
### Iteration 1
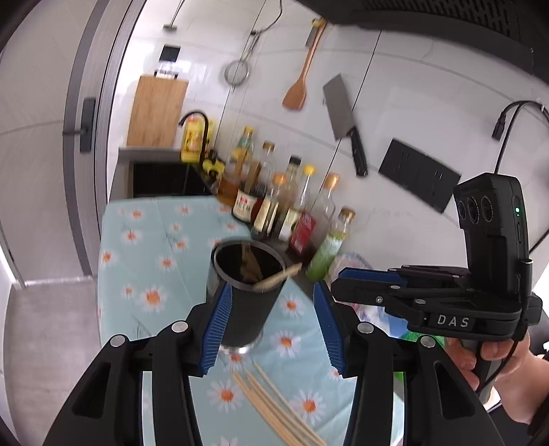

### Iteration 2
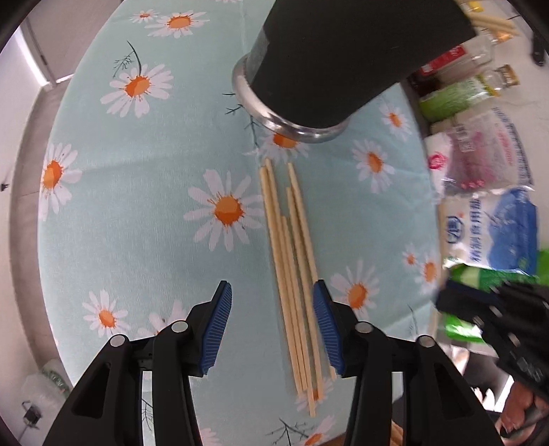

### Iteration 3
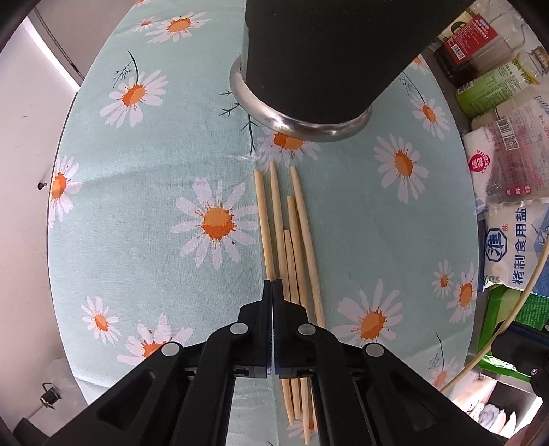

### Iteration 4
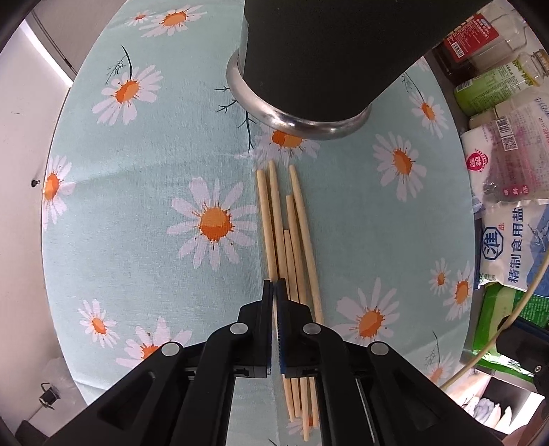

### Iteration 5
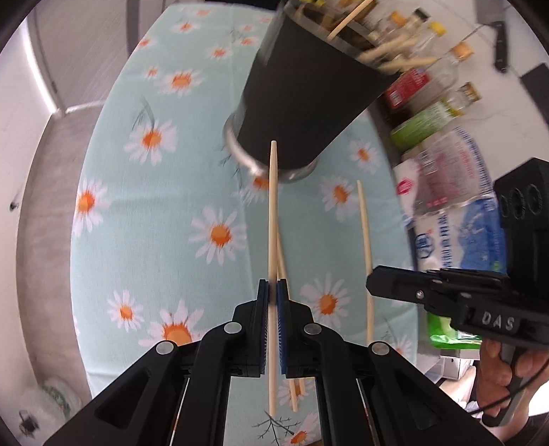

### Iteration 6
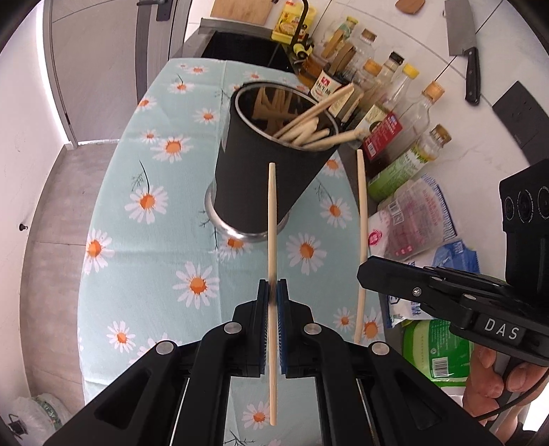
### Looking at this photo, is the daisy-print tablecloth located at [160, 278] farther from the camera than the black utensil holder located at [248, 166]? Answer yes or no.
Yes

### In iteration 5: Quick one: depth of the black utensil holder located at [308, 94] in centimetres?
13.1cm

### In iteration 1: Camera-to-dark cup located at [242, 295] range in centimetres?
24.7cm

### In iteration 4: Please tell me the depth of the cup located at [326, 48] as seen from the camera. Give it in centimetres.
7.2cm

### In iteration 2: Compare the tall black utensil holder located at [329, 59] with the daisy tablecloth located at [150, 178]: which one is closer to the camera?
The tall black utensil holder

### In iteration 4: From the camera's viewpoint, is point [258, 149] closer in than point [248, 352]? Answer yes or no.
No

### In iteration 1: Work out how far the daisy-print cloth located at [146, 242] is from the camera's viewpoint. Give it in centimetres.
46.5cm

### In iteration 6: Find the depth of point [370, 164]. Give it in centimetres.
41.8cm

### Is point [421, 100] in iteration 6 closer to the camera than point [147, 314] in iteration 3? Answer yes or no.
No

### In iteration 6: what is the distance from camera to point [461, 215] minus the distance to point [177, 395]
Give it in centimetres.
21.4cm

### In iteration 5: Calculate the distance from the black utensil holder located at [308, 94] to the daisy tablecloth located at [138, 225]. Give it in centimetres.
18.0cm

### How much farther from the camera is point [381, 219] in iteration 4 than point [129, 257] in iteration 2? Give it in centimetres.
3.1cm

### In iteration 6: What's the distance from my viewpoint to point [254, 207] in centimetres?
22.7cm

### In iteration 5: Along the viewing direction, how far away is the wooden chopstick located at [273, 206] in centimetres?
13.7cm

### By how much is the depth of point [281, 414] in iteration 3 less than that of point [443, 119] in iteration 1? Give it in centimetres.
18.2cm

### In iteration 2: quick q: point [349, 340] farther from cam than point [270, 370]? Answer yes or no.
No

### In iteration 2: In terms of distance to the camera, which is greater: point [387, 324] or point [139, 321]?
Point [387, 324]

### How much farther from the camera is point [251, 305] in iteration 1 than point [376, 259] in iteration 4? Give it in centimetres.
11.2cm

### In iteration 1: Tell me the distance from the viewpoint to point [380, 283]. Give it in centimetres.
13.6cm

